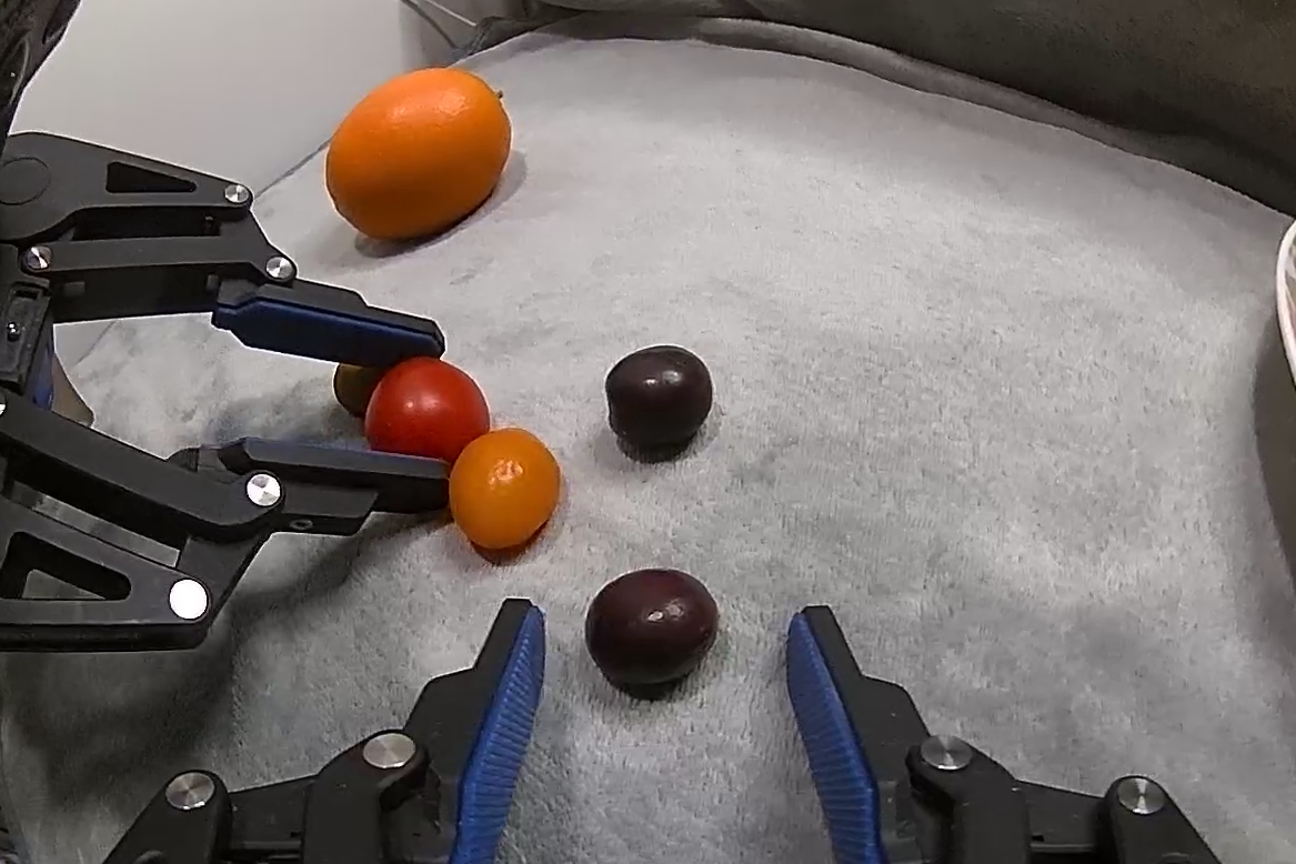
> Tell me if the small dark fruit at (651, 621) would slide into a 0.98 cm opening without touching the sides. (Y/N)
N
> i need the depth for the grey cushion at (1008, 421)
Approximately 140 mm.
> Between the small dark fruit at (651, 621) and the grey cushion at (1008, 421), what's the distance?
I'd say 92 mm.
